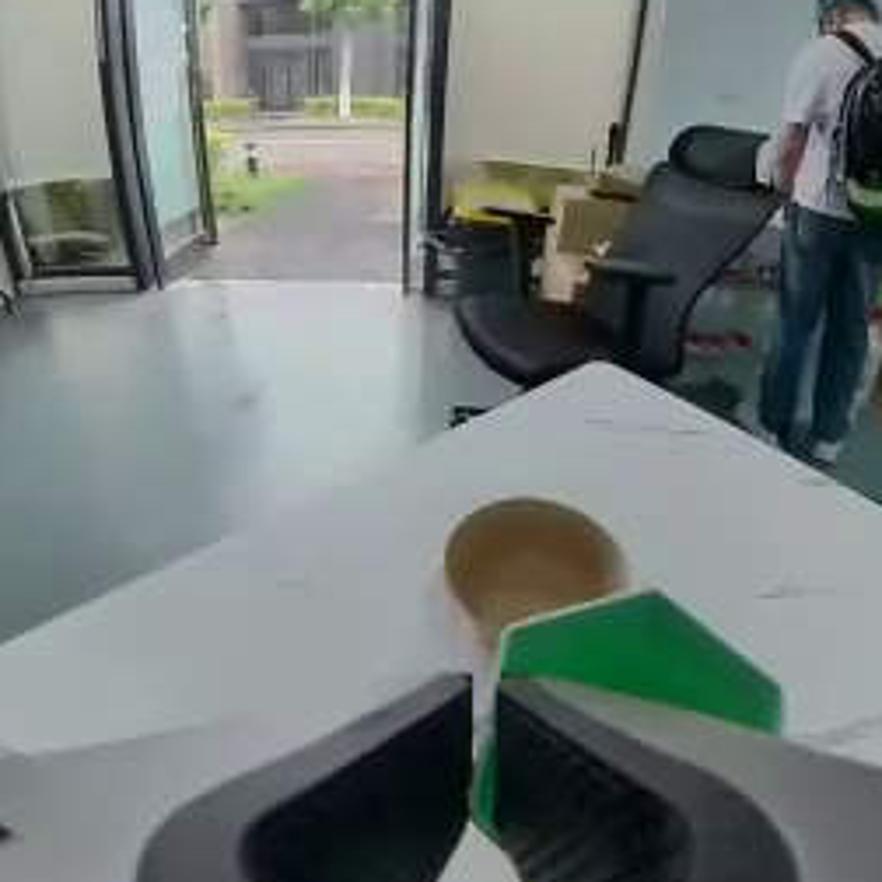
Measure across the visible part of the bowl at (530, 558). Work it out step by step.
Real size ≈ 10.9 cm
Opposite edges: (455, 600), (597, 523)
Apparent size = sqrt((597 - 455)^2 + (600 - 523)^2) = 162 px
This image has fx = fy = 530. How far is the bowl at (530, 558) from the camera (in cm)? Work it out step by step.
Depth = focal length * real size / apparent size = 530 * 10.9 / 162 = 35.7 cm
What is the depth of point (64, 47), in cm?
192.5
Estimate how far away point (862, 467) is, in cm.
202.9
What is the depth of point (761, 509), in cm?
45.6
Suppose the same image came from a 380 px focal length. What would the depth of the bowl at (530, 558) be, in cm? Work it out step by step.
Depth = focal length * real size / apparent size = 380 * 10.9 / 162 = 25.6 cm
